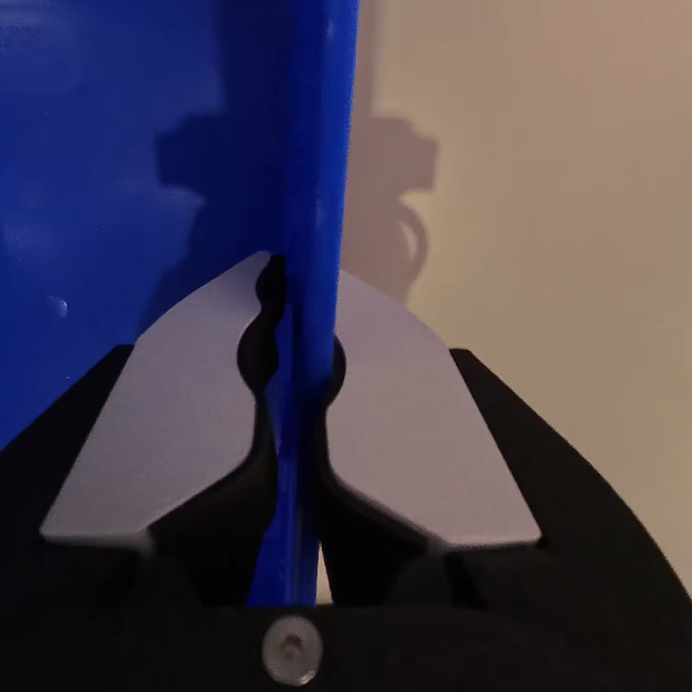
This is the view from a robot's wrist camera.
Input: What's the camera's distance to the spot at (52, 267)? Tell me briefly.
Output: The spot at (52, 267) is at a depth of 18 cm.
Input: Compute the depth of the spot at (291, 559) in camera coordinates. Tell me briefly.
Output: The spot at (291, 559) is at a depth of 13 cm.
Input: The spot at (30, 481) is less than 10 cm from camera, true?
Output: Yes.
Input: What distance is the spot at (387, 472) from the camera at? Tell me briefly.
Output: The z-distance from the camera to the spot at (387, 472) is 7 cm.
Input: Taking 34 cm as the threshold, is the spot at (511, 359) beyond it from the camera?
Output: No.
